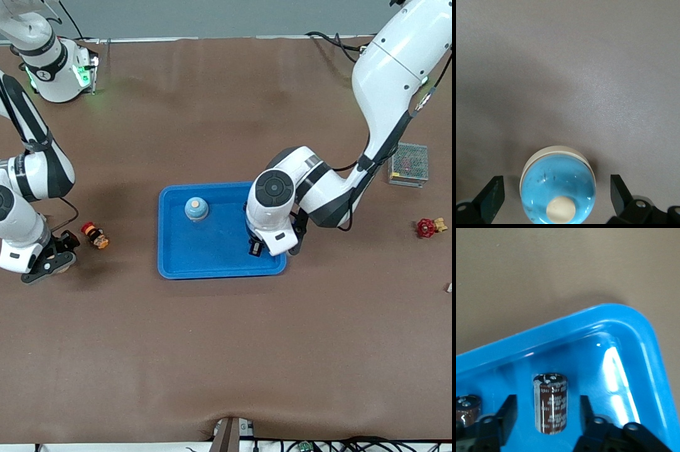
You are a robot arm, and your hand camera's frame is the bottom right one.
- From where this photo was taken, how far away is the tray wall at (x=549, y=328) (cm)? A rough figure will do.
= 13
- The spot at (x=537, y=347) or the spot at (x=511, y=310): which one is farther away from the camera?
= spot at (x=511, y=310)
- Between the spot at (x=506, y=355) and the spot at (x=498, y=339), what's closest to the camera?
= spot at (x=506, y=355)
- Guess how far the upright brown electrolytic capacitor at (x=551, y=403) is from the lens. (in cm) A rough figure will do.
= 15
